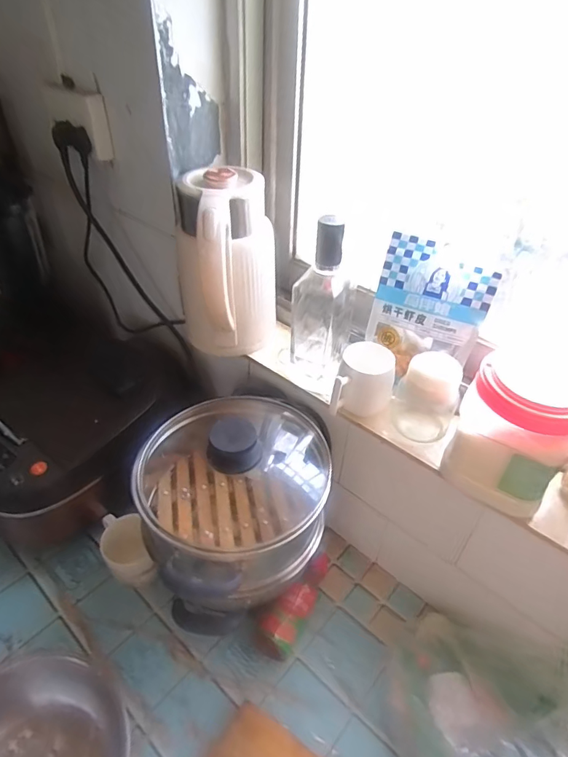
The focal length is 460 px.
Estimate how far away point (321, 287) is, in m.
0.600
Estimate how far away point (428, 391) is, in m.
0.570
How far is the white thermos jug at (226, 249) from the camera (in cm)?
66.4
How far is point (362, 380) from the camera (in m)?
0.584
